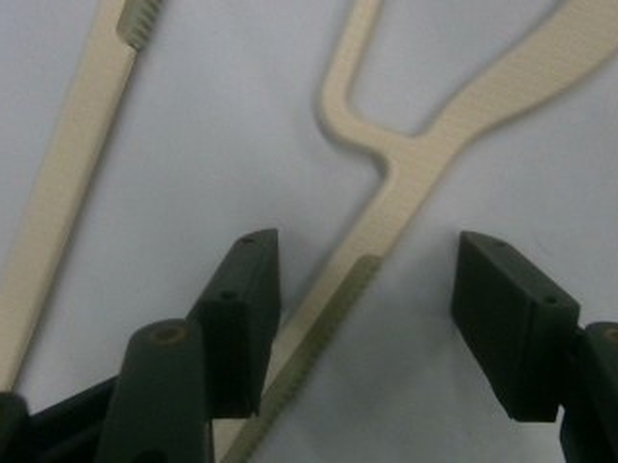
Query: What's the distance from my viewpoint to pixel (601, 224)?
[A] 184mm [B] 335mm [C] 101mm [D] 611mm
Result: [C] 101mm
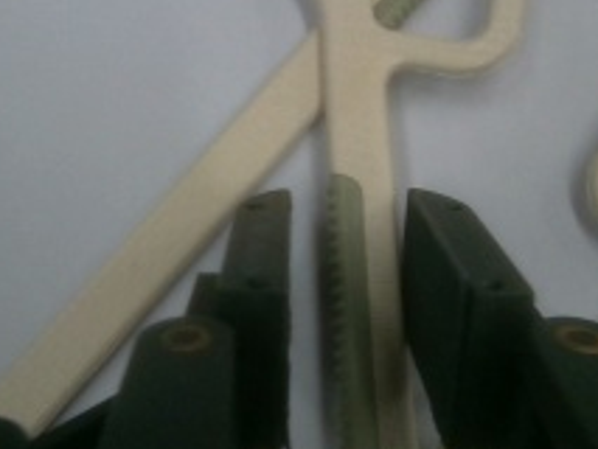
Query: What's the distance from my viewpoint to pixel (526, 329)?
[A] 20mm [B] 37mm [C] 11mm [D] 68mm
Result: [D] 68mm
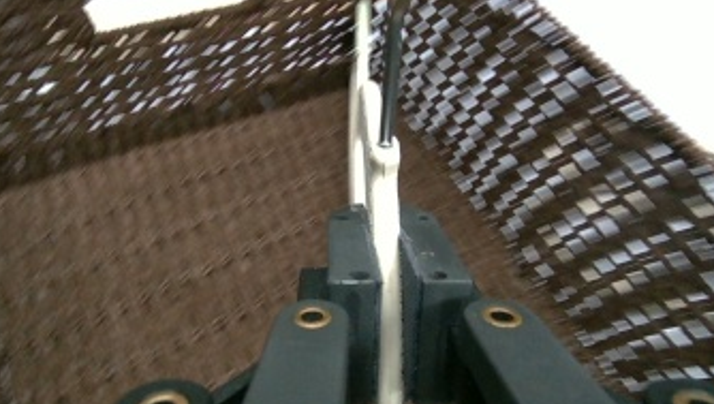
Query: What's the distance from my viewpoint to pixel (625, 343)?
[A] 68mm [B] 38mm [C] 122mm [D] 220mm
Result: [D] 220mm
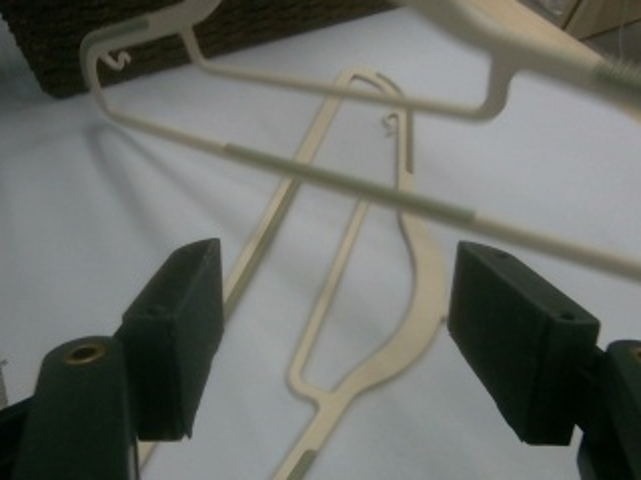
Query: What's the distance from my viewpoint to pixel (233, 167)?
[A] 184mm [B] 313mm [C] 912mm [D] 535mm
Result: [B] 313mm
